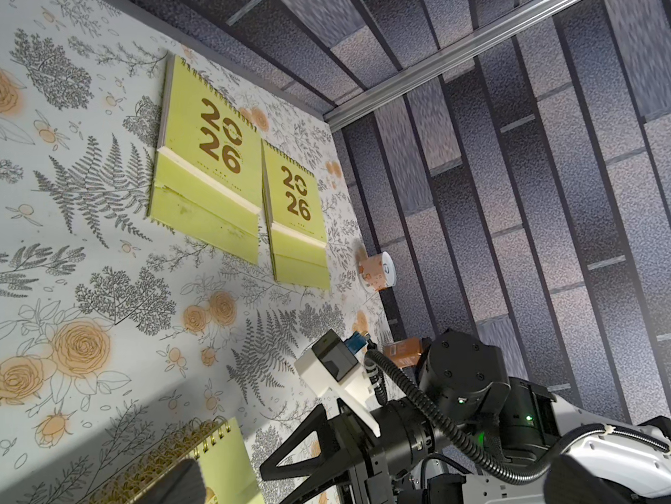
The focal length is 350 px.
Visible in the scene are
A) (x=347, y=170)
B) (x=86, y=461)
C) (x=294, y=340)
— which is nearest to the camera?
(x=86, y=461)

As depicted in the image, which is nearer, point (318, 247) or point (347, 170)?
point (318, 247)

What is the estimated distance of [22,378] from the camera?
0.846 ft

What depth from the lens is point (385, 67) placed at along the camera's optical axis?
2.664 feet

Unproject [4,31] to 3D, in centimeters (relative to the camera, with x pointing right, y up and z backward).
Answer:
(-26.3, 16.4, -32.2)

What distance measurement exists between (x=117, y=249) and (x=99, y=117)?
0.125 metres

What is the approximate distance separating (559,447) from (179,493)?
0.367 meters

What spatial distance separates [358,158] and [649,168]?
637 mm

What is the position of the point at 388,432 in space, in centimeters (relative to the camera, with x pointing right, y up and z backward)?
(4.9, -15.4, -31.1)

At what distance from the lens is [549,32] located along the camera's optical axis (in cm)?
72.9

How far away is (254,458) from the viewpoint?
0.392m

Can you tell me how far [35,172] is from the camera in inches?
12.06

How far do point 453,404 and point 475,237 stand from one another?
1.965ft

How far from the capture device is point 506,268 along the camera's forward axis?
78.7 cm

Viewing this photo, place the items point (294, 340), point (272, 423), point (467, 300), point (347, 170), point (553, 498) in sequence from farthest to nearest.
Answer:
point (347, 170)
point (467, 300)
point (294, 340)
point (272, 423)
point (553, 498)

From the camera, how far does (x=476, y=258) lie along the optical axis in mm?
815

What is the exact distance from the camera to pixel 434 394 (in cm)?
29.4

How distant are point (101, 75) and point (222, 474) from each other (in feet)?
1.217

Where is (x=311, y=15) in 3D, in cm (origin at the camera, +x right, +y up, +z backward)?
(-3.5, 35.6, -59.7)

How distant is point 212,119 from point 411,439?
17.05 inches

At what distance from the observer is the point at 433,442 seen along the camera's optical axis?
0.316 meters

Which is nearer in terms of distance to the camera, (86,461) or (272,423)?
(86,461)
